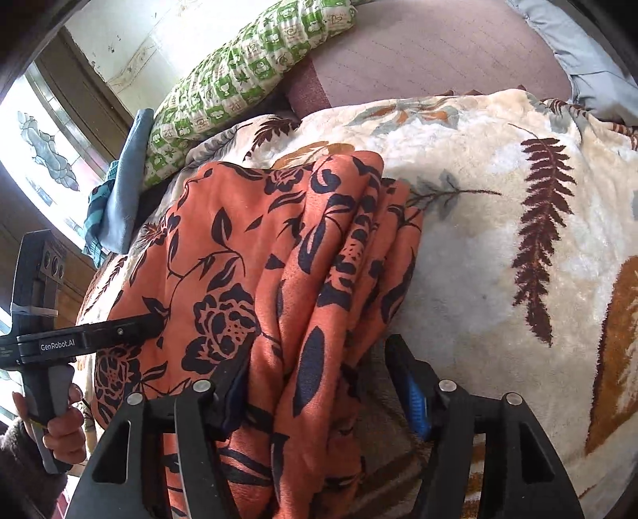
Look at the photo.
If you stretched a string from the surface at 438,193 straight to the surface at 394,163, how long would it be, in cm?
About 6.2 cm, straight-line.
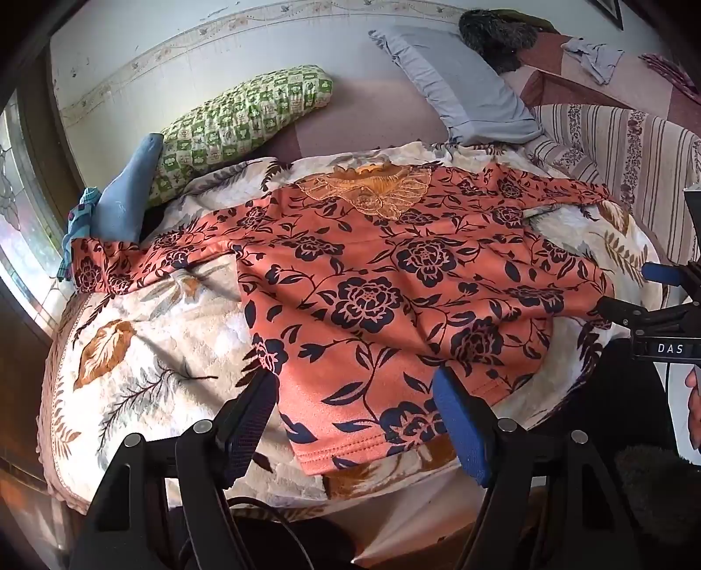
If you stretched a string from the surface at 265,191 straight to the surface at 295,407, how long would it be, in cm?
About 56.2 cm, straight-line.
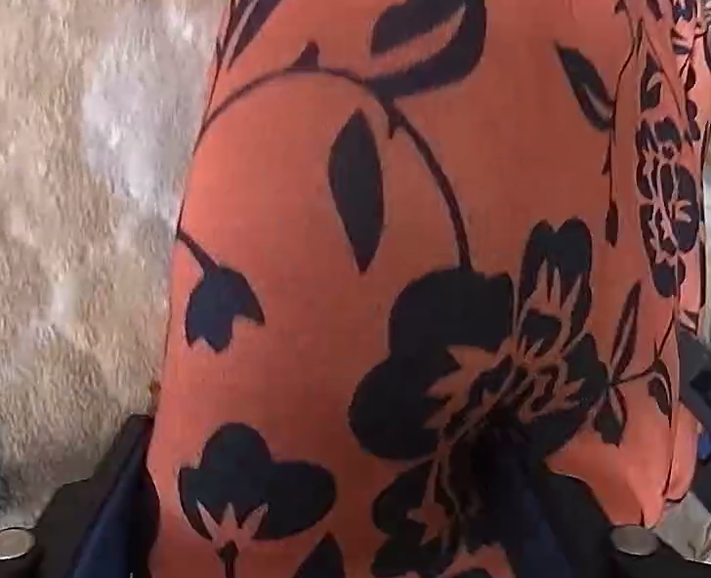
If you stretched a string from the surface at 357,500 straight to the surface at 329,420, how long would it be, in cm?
About 1.5 cm, straight-line.
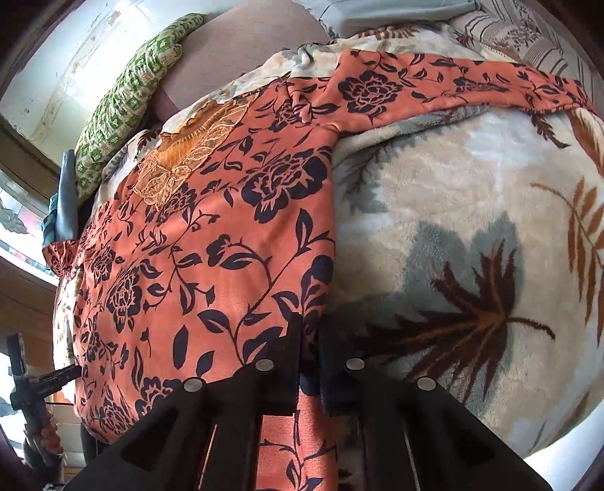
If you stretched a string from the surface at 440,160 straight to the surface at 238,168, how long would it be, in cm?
About 19.5 cm, straight-line.
